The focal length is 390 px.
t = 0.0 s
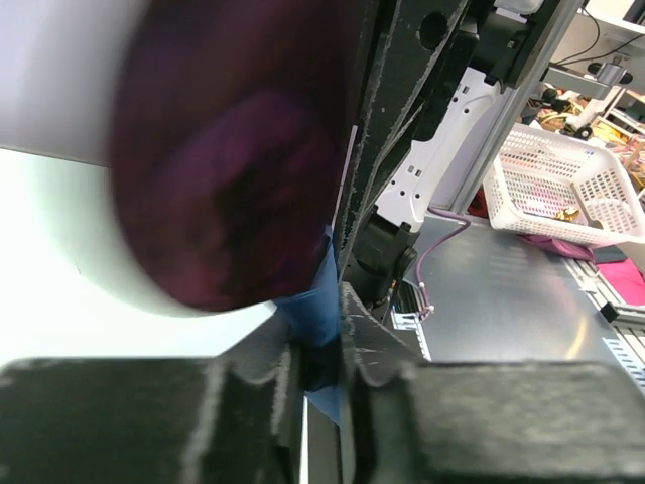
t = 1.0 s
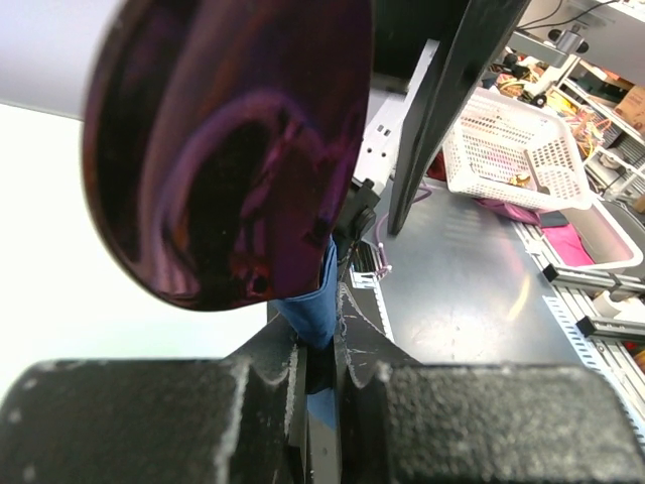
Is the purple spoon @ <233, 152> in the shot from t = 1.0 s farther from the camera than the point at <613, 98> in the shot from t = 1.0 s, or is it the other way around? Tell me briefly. The point at <613, 98> in the shot from t = 1.0 s is the farther one.
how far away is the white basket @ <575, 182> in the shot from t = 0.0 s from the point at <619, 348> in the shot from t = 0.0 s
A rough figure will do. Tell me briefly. It comes to 559mm.
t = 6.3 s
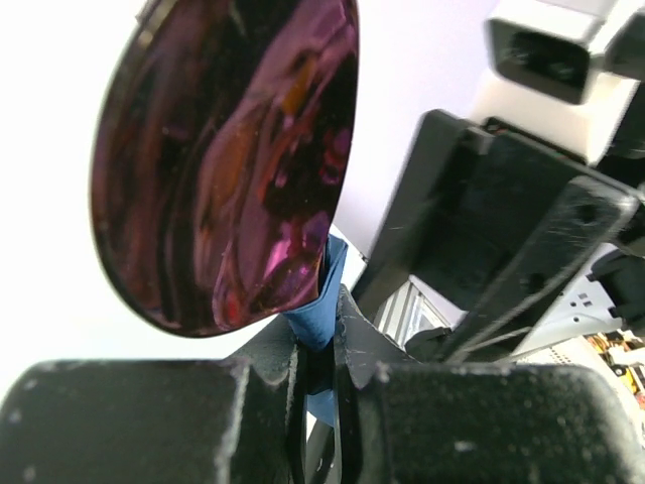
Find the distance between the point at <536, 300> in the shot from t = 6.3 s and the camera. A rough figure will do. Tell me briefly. It's roughly 176mm from the lens.
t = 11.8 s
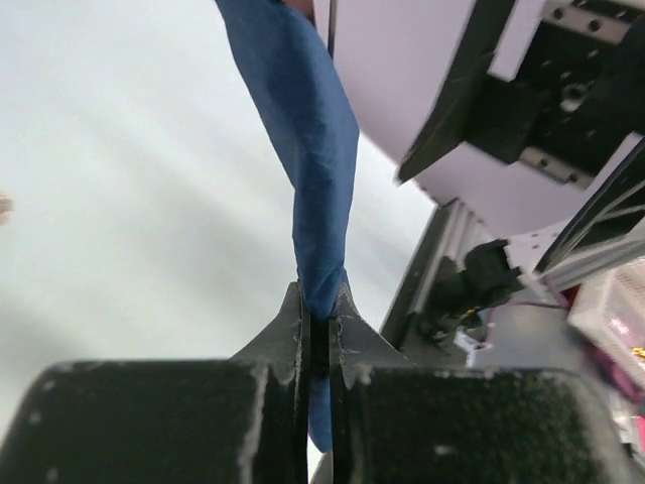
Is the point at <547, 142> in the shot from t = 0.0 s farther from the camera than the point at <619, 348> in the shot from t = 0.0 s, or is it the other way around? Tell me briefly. The more distant is the point at <547, 142> in the shot from t = 0.0 s.
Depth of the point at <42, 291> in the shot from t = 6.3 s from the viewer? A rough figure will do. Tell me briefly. 374mm, roughly.
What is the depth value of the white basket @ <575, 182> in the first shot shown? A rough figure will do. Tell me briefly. It's roughly 1056mm from the lens.
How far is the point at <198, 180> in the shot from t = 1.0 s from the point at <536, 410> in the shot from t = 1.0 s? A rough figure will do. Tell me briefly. Roughly 54mm in a straight line.
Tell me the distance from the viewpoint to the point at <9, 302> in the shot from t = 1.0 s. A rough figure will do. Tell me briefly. 404mm.
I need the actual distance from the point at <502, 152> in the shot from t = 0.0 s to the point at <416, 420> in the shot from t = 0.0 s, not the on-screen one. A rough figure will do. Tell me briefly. They're about 1114mm apart.
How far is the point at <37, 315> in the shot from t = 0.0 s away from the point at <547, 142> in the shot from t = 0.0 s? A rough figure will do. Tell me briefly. Close to 1115mm.
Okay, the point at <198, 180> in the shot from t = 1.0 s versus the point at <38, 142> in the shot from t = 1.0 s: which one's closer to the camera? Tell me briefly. The point at <198, 180> in the shot from t = 1.0 s, I think.
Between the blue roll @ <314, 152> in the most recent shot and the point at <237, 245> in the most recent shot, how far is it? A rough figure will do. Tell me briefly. Estimated: 429mm.
